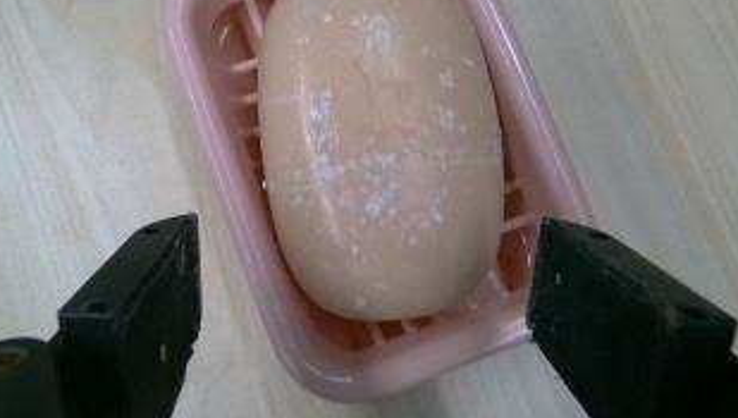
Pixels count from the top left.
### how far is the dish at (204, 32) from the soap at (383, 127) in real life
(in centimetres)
5.5

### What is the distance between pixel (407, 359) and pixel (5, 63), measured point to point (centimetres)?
15.5

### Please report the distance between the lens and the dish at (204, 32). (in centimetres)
13.1

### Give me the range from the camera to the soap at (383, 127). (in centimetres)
11.8

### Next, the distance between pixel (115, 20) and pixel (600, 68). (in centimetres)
15.7

